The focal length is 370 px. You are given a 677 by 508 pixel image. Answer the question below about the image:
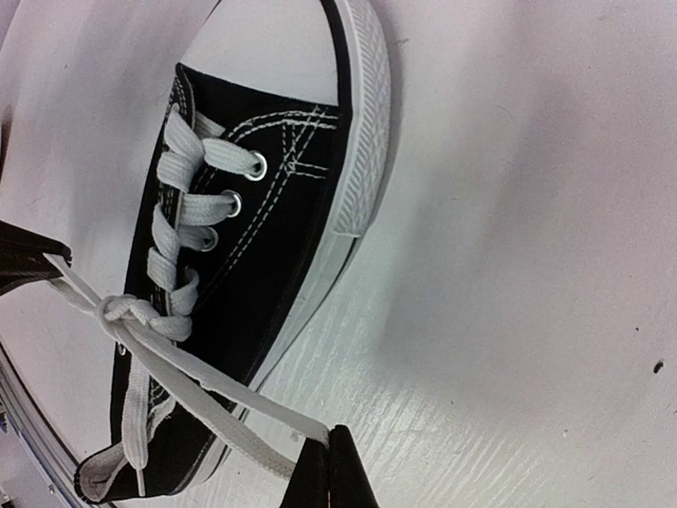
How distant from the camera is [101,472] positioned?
128 mm

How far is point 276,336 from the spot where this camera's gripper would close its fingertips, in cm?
4.1

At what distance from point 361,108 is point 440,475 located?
138 millimetres

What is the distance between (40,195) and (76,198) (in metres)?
0.073

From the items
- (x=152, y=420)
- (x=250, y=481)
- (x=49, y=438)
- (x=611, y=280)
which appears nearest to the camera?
(x=611, y=280)

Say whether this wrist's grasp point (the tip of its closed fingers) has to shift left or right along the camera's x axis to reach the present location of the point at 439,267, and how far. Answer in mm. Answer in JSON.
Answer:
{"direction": "right", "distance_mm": 35}

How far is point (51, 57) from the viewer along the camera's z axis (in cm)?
23.7

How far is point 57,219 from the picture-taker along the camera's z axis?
0.728ft

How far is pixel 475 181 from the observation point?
0.377 ft

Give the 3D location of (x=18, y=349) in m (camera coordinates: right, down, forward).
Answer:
(-0.336, 0.102, 0.283)

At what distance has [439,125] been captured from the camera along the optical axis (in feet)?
0.388

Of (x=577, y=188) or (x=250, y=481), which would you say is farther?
(x=250, y=481)

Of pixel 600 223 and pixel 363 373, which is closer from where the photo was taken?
pixel 600 223

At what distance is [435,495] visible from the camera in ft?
0.406

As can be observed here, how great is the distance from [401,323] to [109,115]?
210 mm

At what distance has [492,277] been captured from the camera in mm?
114

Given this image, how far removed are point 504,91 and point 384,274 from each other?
7.9 cm

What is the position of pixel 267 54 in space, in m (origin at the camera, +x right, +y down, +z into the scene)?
(-0.020, -0.061, 0.100)

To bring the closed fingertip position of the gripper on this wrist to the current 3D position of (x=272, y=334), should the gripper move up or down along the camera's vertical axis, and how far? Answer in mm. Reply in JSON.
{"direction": "up", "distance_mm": 24}

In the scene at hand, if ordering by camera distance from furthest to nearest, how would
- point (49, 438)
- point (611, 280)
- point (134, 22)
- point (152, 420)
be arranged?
point (49, 438)
point (134, 22)
point (152, 420)
point (611, 280)

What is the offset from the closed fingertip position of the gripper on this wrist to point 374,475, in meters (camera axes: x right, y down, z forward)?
(0.016, 0.042, 0.040)

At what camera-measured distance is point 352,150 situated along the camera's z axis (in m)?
0.105

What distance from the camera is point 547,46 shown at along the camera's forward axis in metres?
0.100

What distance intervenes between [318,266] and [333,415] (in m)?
0.067

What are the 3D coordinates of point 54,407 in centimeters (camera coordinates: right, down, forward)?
(-25.9, 14.4, 25.3)

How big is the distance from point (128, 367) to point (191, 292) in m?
0.062

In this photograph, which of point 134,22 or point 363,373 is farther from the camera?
point 134,22
